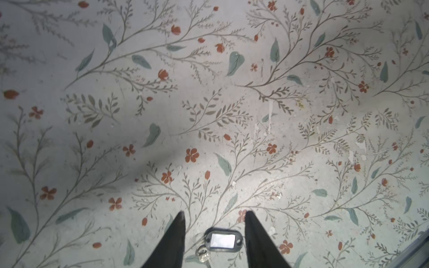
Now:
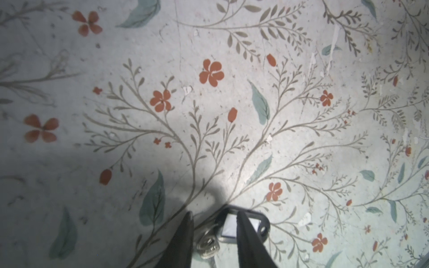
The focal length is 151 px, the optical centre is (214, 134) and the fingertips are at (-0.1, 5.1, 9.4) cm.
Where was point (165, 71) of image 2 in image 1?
[167, 161]
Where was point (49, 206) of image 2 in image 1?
[121, 239]
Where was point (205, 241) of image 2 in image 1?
[201, 251]
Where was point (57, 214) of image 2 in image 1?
[125, 243]
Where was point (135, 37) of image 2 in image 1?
[150, 149]
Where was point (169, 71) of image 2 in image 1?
[169, 161]
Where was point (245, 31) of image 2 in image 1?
[208, 126]
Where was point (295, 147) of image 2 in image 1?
[253, 185]
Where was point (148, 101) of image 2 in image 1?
[160, 179]
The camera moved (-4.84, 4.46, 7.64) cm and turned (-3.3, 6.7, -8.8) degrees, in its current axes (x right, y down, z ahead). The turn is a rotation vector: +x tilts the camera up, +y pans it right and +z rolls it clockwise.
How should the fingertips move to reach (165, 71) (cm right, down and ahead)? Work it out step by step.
In image 1: (167, 161)
Lens distortion: small, but non-square pixels can throw off triangulation
Depth ≈ 9.0 cm
Right of the camera ≈ -2.9 cm
Down from the camera ≈ -3.5 cm
From the fingertips = (right, down, depth) − fingertips = (-2.9, -3.5, 9.0) − (-0.1, 5.1, 9.4) = (-2.8, -8.6, -0.4) cm
Is that point where the fingertips would close? no
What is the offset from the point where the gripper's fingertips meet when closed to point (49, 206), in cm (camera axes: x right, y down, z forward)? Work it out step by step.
In image 1: (121, 239)
Lens distortion: small
Without the rotation = (121, 239) rotated by (3.3, -6.7, 8.8) degrees = (83, 218)
Shift in x = 83 − 49 = 34 px
Pixels from centre = 83 − 214 = -131 px
Depth = (focal length × move right − pixels from centre × move ahead) / shift = (151 × (-4.84) − (-131) × 7.64) / 34 = (-730.84 − (-1000.84)) / 34 = 270 / 34 = 7.9 cm
Right of the camera ≈ -8.7 cm
Down from the camera ≈ 3.6 cm
From the fingertips = (right, down, depth) − fingertips = (-8.7, 3.6, 7.9) − (-0.1, 5.1, 9.4) = (-8.6, -1.5, -1.5) cm
Is that point where the fingertips would close? no
